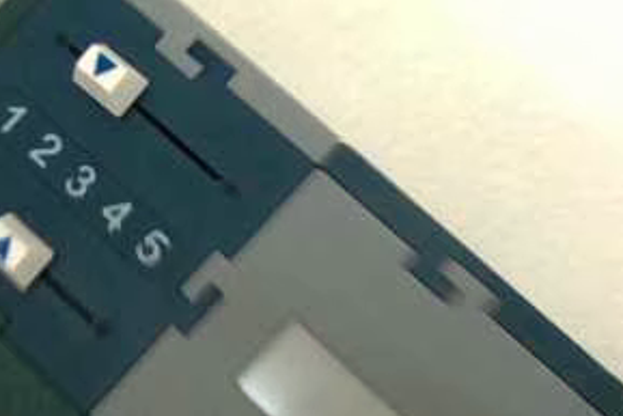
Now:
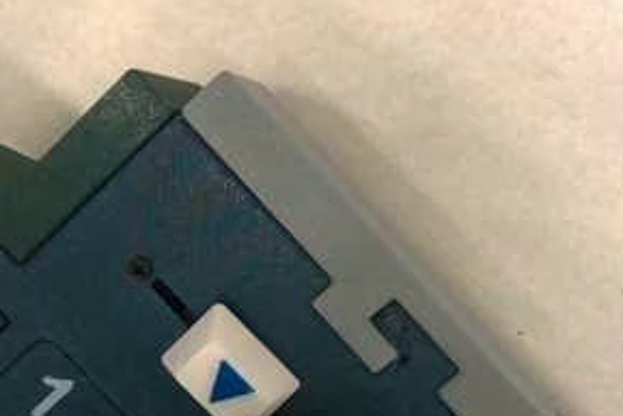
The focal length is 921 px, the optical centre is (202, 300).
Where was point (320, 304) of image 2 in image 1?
[158, 46]
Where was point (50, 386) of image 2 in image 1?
[13, 112]
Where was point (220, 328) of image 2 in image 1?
[102, 49]
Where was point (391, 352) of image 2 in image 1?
[197, 67]
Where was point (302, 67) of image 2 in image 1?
hidden
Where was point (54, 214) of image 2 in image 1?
[14, 17]
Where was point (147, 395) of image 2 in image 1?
[69, 108]
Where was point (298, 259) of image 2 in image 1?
[145, 24]
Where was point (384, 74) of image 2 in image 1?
[228, 24]
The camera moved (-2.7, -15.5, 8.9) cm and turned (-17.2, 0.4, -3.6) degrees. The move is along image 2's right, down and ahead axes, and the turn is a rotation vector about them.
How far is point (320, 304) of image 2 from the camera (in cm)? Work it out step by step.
Match in image 1: (158, 46)
Lens distortion: small
Corrected for the turn = (158, 46) rotated by (17.2, -0.4, 3.6) degrees = (173, -292)
Disparity in y = -292 − 304 = -596 px
Pixels from centre = -292 − 300 = -592 px
Depth = (focal length × move down − pixels from centre × move ahead) / disparity = (921 × (-15.5) − (-592) × 8.9) / (-596) = (-14275.5 − (-5268.8)) / (-596) = -9006.7 / (-596) = 15.1 cm
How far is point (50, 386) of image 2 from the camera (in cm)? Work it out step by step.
Match in image 1: (13, 112)
Lens distortion: small
Corrected for the turn = (13, 112) rotated by (17.2, -0.4, 3.6) degrees = (6, -219)
Disparity in y = -219 − 386 = -605 px
Pixels from centre = -219 − 300 = -519 px
Depth = (focal length × move down − pixels from centre × move ahead) / disparity = (921 × (-15.5) − (-519) × 8.9) / (-605) = (-14275.5 − (-4619.1)) / (-605) = -9656.4 / (-605) = 16.0 cm
